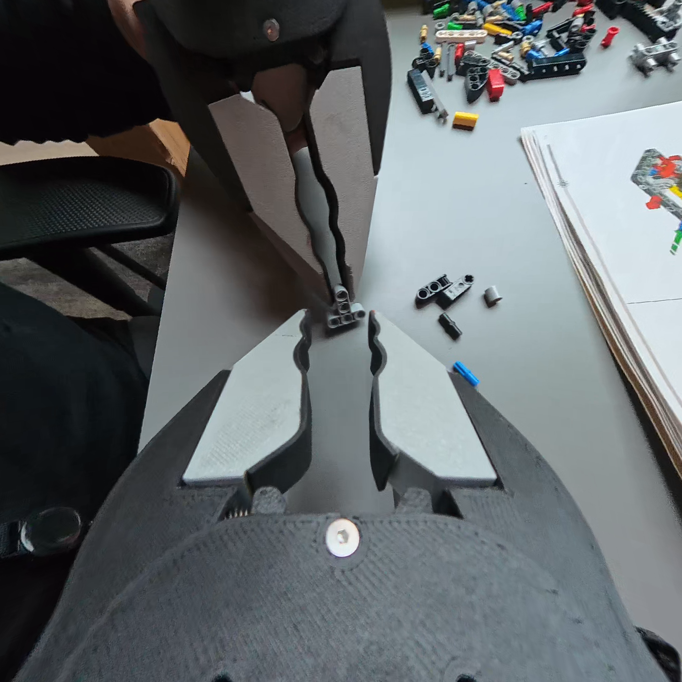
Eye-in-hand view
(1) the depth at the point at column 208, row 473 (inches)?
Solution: Its depth is about 2.5 inches.
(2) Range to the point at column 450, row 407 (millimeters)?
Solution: That's 81 millimeters.
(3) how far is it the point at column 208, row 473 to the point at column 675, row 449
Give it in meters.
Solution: It comes to 0.196 meters.
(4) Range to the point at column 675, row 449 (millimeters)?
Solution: It's roughly 131 millimeters from the lens.
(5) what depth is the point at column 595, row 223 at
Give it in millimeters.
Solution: The point at column 595, row 223 sits about 174 millimeters away.
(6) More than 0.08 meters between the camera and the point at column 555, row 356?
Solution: yes
